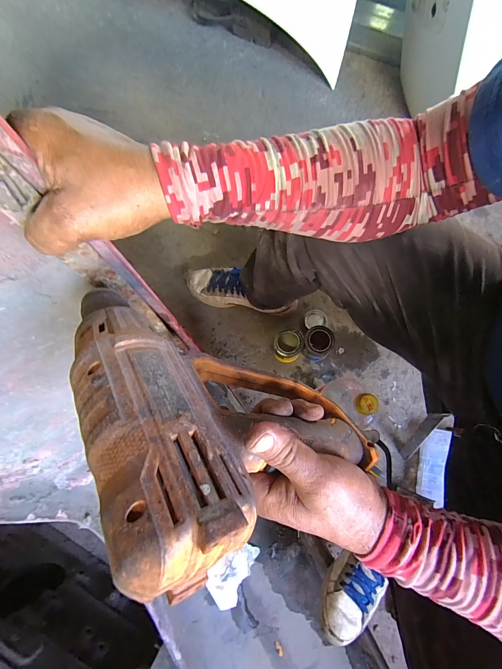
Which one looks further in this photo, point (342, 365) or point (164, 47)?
point (164, 47)

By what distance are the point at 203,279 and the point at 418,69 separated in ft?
2.776

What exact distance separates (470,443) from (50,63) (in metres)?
1.576

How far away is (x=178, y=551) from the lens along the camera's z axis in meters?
0.122

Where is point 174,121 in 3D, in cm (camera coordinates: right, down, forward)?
(-21.1, -63.1, 95.6)

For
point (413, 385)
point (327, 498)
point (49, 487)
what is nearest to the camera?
point (327, 498)

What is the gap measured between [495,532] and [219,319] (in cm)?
68.9

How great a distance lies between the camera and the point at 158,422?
0.522 ft

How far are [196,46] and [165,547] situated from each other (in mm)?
1432

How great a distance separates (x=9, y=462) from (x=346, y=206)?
52.1 cm

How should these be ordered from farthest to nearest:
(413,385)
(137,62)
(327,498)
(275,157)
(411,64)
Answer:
(137,62)
(411,64)
(413,385)
(275,157)
(327,498)

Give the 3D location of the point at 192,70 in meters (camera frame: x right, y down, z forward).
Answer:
(-0.175, -0.862, 1.056)

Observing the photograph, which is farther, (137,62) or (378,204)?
(137,62)

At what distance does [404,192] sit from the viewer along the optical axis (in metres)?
0.239

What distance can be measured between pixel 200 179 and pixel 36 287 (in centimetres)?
18.3

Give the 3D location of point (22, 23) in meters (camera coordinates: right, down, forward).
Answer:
(-0.772, -1.074, 1.197)

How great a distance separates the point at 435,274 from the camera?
31.8 centimetres

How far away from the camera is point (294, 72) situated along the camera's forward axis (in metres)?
0.993

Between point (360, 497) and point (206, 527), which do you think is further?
point (360, 497)

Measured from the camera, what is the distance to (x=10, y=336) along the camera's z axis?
0.314m

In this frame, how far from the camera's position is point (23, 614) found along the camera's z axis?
1.714ft

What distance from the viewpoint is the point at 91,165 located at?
0.657 ft

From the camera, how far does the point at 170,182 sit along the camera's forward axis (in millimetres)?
208
